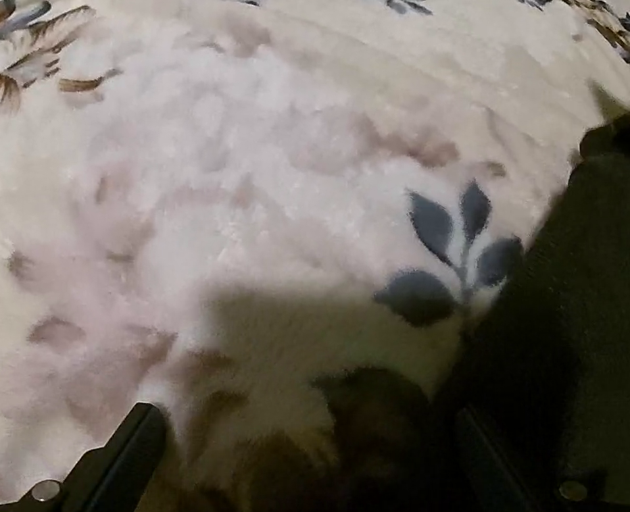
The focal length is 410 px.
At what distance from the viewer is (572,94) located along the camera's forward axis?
0.196 m

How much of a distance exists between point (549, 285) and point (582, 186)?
0.055 meters

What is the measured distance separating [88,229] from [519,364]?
0.502 ft

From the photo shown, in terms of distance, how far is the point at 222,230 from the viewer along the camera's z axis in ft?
0.433

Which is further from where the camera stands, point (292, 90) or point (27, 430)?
point (292, 90)

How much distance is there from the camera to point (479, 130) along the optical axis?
0.546 feet

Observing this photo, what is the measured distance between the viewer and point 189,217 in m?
0.133

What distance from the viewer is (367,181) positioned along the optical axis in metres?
0.147

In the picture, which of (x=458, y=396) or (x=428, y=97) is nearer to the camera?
(x=458, y=396)

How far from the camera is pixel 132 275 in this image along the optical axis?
0.400ft

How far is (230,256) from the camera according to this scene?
0.420ft

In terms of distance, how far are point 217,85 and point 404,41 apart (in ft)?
0.331

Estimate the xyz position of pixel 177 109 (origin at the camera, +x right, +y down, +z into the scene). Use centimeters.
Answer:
(-5.6, -6.1, 15.3)

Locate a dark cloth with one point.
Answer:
[607, 308]

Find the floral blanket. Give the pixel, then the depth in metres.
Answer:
[237,143], 0.148 metres

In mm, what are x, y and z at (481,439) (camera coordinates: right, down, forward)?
(43, 46, 90)

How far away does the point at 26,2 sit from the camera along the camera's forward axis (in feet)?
0.670

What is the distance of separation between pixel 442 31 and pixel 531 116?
72 millimetres
